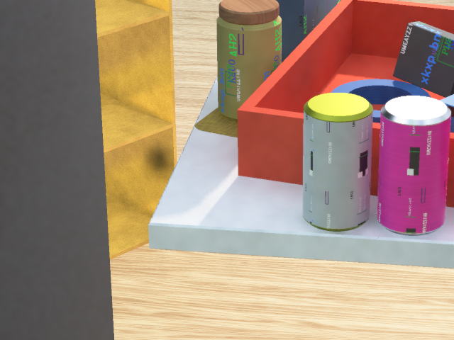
Input: Verify: width of the can at (413,165) > 0.03 m? Reply YES or NO.
Output: YES
Input: Camera distance of the can at (413,165) in meters? No need to be exact.
Output: 1.3
Input: Distance of the jar from the lens in meters? No need to be exact.
Output: 1.5
